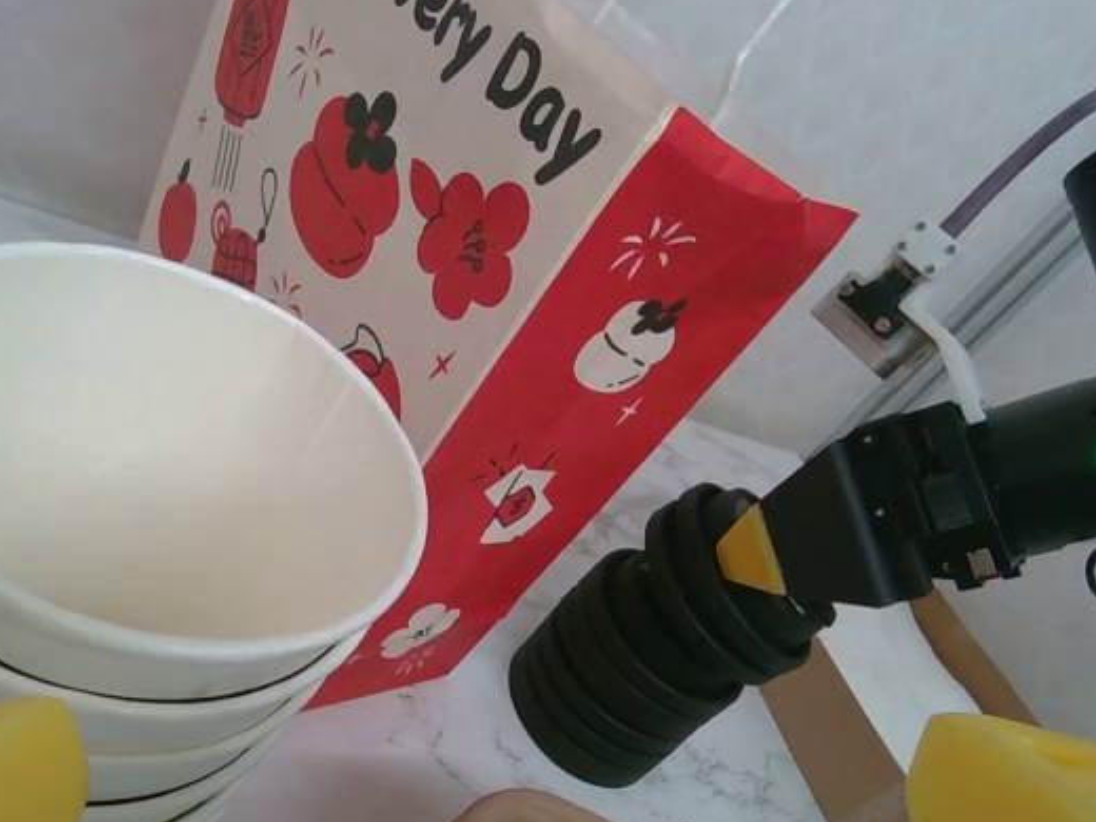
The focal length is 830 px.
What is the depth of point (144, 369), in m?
0.164
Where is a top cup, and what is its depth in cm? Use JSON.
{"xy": [140, 485], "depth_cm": 17.7}
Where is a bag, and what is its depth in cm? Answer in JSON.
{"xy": [443, 173], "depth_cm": 22.9}
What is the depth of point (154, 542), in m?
0.184
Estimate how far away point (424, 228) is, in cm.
23.5
